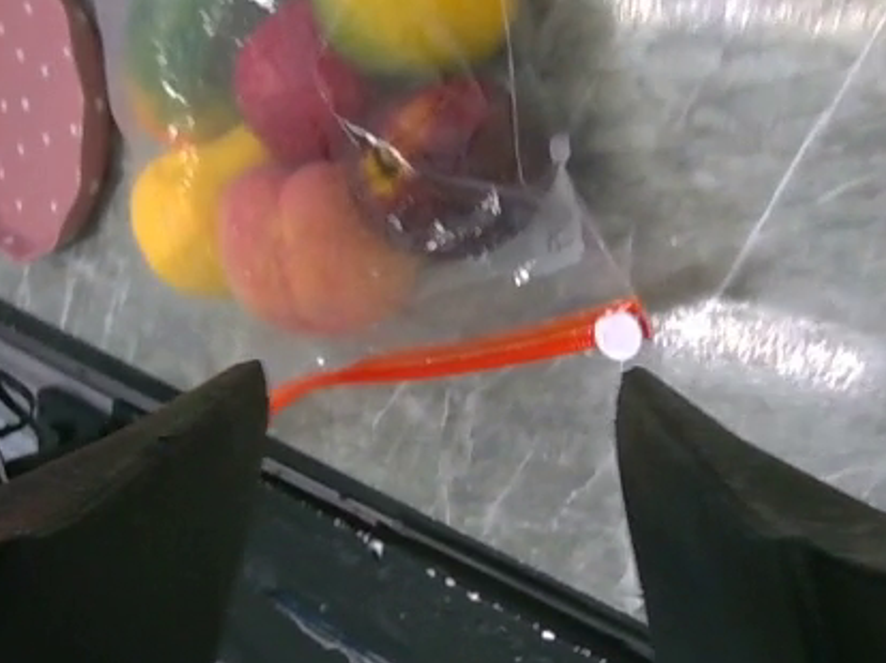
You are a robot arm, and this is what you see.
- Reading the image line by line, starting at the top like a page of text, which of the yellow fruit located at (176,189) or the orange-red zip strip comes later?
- the orange-red zip strip
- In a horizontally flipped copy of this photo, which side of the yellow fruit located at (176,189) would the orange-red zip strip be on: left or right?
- left
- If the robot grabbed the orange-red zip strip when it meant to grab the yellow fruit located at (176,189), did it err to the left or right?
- right
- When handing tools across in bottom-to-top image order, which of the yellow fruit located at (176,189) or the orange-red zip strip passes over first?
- the orange-red zip strip
